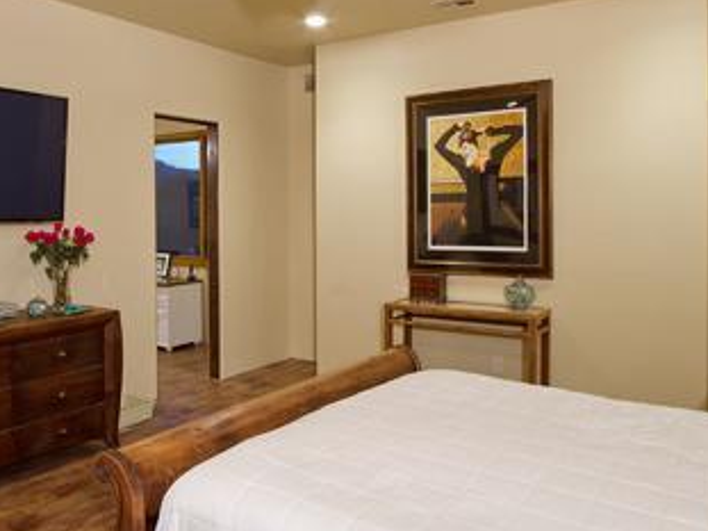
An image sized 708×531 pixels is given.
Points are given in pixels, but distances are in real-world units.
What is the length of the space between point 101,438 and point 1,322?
0.89 metres

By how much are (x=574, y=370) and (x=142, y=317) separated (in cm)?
282

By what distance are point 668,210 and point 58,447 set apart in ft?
11.7

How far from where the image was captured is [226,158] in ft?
17.0

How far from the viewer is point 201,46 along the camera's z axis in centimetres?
485

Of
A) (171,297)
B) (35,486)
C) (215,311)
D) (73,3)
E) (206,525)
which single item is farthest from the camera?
(171,297)

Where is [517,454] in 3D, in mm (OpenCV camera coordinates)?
(475, 545, 2074)

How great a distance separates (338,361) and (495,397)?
2.60 meters

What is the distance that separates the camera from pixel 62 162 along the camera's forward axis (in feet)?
12.7

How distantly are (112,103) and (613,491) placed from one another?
3.66 meters

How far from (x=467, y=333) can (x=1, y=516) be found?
9.52ft

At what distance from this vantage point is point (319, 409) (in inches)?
101

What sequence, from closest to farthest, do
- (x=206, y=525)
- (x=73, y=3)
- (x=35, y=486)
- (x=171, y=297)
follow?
(x=206, y=525)
(x=35, y=486)
(x=73, y=3)
(x=171, y=297)

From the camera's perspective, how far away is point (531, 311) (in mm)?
4242

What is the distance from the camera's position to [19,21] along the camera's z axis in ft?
11.8

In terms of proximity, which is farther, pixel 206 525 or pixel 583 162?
pixel 583 162

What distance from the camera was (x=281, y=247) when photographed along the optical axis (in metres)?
5.84

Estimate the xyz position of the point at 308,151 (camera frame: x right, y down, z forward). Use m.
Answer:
(-0.41, -1.02, 5.81)

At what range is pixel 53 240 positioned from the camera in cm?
367

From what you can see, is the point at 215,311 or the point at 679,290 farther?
the point at 215,311

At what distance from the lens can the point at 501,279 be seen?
14.6ft

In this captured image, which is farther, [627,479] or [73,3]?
[73,3]

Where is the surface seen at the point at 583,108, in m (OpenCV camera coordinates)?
(1.40, -0.97, 4.09)
